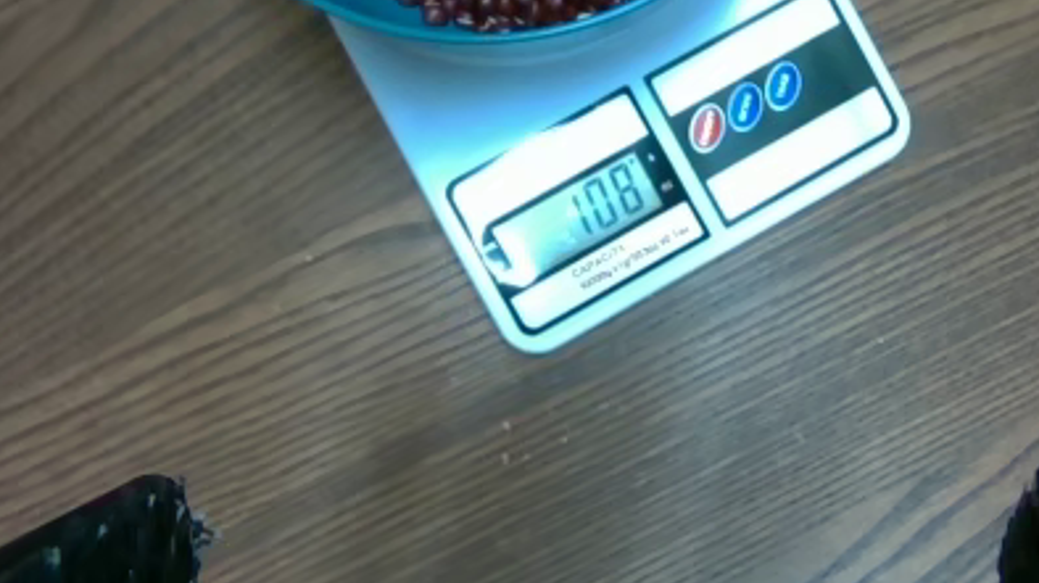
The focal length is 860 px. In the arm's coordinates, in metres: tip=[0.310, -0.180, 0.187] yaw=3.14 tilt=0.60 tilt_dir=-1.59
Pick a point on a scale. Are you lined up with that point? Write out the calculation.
Scale: at (636, 167)
Spot straight below the gripper: (603, 405)
Gap right in the picture ≈ 0.010 m
Gap up in the picture ≈ 0.077 m
Picture right, in the arm's axes = (cos(yaw), sin(yaw)) = (cos(3.14), sin(3.14)) = (-1.000, 0.002)
Picture up, in the arm's axes = (-sin(yaw), cos(yaw)) = (-0.002, -1.000)
Move = gap right * picture right + gap up * picture up = 0.010 * (-1.000, 0.002) + 0.077 * (-0.002, -1.000) = (-0.010, -0.077) m
Target = tip + move = (0.310, -0.180) + (-0.010, -0.077) = (0.300, -0.257) m
Length of the move = sqrt((-0.010)^2 + (-0.077)^2) = 0.078 m
Lined up (within 0.02 m)? 0.078 >= 0.02, so no
